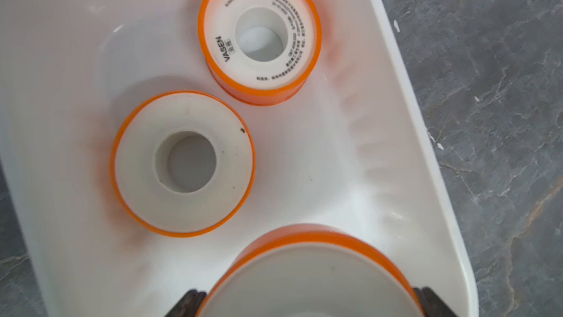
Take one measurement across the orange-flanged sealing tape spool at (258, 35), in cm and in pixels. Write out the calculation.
Real span ~ 6.9 cm
Opposite edges: (204, 55), (318, 14)
Span in the image = sqrt((318 - 204)**2 + (55 - 14)**2) = 121 px
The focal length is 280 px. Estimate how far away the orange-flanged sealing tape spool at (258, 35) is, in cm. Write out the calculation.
Distance = focal length * real span / span in the image = 280 * 6.9 / 121 = 16.0 cm
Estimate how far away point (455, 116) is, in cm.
21.6
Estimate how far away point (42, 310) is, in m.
0.153
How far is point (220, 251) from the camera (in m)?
0.171
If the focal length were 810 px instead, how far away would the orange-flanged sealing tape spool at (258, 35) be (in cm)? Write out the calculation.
Distance = focal length * real span / span in the image = 810 * 6.9 / 121 = 46.2 cm
